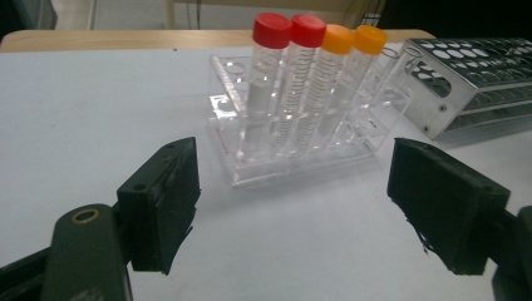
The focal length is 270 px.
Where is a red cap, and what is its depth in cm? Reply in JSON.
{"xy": [272, 26], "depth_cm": 13.9}
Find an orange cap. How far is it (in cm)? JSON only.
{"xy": [339, 38], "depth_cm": 16.2}
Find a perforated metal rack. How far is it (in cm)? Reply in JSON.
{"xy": [472, 83], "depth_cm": 26.5}
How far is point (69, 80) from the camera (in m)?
0.276
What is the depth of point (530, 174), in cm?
29.9
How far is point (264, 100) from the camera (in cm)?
17.9
